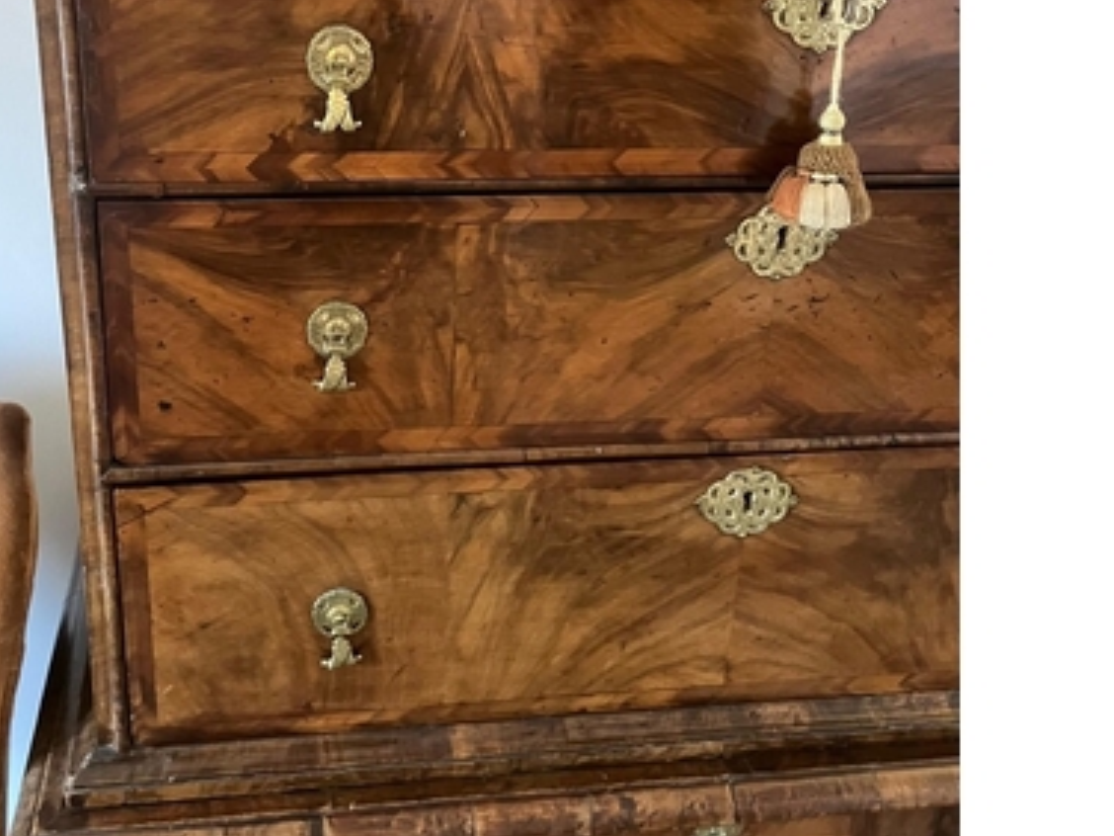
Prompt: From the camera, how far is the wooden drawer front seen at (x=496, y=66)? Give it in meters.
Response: 1.31 meters.

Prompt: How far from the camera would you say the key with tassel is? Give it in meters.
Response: 1.29 meters.

